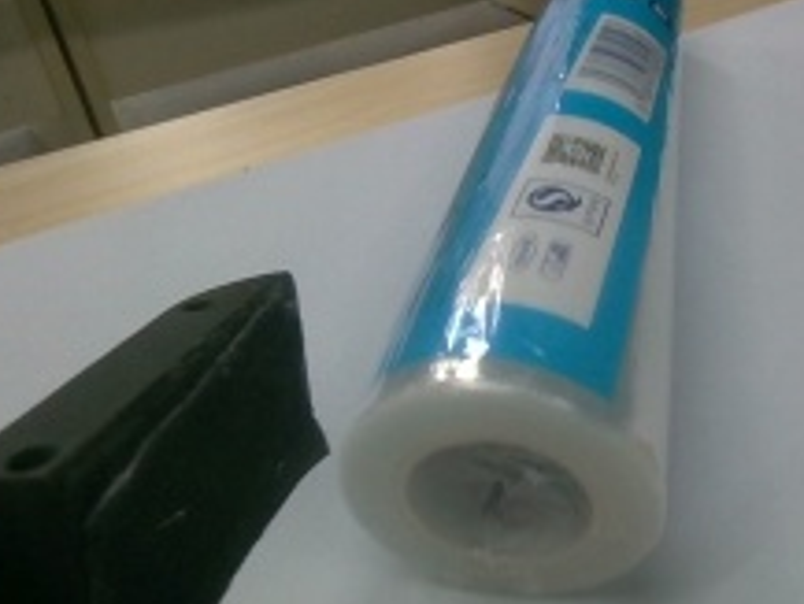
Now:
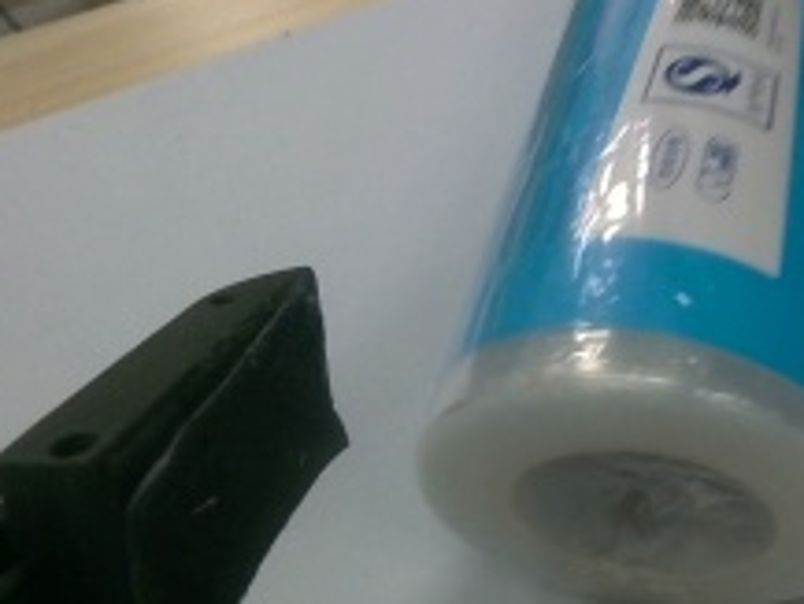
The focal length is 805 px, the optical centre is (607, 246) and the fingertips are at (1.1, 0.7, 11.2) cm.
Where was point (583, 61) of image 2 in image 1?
[476, 188]
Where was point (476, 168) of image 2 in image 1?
[402, 272]
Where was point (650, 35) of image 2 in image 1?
[522, 171]
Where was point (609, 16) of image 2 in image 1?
[499, 157]
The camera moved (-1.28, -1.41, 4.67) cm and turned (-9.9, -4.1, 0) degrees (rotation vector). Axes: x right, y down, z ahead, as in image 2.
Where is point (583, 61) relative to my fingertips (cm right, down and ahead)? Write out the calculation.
In image 1: (476, 188)
Lens distortion: small
Corrected for the turn = (476, 188) rotated by (9.9, 4.1, 0) degrees = (532, 46)
Parallax in x = 532 - 583 = -51 px
Pixels from centre = 532 - 607 = -75 px
Depth = (focal length · move right - pixels from centre · move ahead) / parallax = (805 · (-1.28) - (-75) · 4.67) / (-51) = (-1030.4 - (-350.25)) / (-51) = -680.15 / (-51) = 13.3 cm
Right of the camera = (x - centre x) · depth / focal length = (583 - 607) · 13.3 / 805 = -0.4 cm
Down from the camera = (y - centre y) · depth / focal length = (61 - 246) · 13.3 / 805 = -3.1 cm
Offset = (right, down, depth) - fingertips = (-0.4, -3.1, 13.3) - (1.1, 0.7, 11.2) = (-1.5, -3.8, 2.1) cm
If I closed now, would that point be between the fingertips? no
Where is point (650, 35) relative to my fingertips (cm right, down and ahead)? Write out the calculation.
In image 1: (522, 171)
Lens distortion: small
Corrected for the turn = (522, 171) rotated by (9.9, 4.1, 0) degrees = (578, 28)
Parallax in x = 578 - 650 = -72 px
Pixels from centre = 578 - 607 = -29 px
Depth = (focal length · move right - pixels from centre · move ahead) / parallax = (805 · (-1.28) - (-29) · 4.67) / (-72) = (-1030.4 - (-135.43)) / (-72) = -894.97 / (-72) = 12.4 cm
Right of the camera = (x - centre x) · depth / focal length = (650 - 607) · 12.4 / 805 = 0.7 cm
Down from the camera = (y - centre y) · depth / focal length = (35 - 246) · 12.4 / 805 = -3.3 cm
Offset = (right, down, depth) - fingertips = (0.7, -3.3, 12.4) - (1.1, 0.7, 11.2) = (-0.4, -4.0, 1.2) cm
If I closed now, would that point be between the fingertips? no
